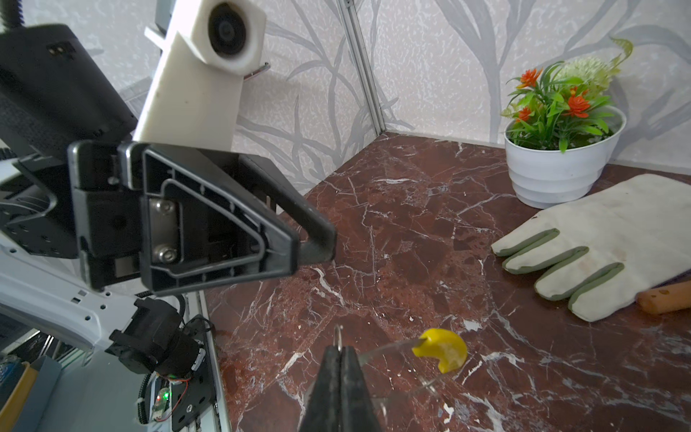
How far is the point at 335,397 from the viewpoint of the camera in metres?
0.067

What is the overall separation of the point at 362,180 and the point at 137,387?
0.644 meters

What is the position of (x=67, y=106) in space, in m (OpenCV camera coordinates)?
(-0.149, -0.058, 0.135)

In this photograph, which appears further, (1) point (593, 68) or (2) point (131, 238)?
(1) point (593, 68)

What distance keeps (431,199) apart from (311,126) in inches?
17.44

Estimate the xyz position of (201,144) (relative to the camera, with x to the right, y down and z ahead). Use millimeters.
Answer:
(-71, -36, 128)

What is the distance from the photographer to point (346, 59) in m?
0.754

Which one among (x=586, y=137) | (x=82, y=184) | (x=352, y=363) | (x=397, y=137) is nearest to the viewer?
(x=352, y=363)

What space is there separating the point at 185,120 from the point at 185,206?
4.2cm

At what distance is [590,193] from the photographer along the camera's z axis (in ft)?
1.277

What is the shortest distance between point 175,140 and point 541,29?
59.1 cm

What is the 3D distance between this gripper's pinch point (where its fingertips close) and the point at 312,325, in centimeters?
34.6

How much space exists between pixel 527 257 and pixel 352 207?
35.8cm

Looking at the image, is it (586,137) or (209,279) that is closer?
(209,279)

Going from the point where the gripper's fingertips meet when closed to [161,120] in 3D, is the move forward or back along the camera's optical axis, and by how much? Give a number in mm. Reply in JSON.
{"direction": "forward", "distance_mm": 19}

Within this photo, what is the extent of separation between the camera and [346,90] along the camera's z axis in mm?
788

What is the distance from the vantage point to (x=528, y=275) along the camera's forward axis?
1.111 ft

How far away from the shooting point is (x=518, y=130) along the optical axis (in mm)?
342

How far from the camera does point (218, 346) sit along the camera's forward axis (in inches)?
18.30

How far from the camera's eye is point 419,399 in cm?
29.0

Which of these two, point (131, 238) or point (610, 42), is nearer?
point (131, 238)

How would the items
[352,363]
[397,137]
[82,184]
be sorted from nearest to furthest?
[352,363] < [82,184] < [397,137]

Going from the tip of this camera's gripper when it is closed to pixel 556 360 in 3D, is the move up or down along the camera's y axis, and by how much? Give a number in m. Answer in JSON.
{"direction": "down", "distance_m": 0.096}

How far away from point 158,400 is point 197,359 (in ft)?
0.275

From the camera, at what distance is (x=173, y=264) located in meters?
0.111

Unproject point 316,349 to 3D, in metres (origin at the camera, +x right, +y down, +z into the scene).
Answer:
(-0.032, 0.194, 0.384)

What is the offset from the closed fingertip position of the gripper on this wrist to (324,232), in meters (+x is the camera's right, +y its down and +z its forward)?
(-0.004, -0.044, 0.014)
